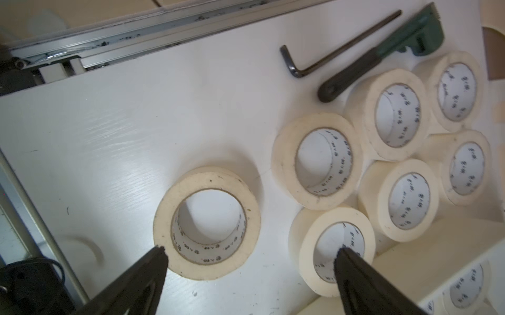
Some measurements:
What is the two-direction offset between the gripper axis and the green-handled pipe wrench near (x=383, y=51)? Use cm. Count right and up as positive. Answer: [19.0, 10.0]
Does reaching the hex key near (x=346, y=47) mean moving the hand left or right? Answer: right
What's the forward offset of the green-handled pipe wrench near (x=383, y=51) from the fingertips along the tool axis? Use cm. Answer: 22.8
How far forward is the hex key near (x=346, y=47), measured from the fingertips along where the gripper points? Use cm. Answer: 22.5
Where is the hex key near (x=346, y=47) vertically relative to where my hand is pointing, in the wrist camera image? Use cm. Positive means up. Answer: 10.5
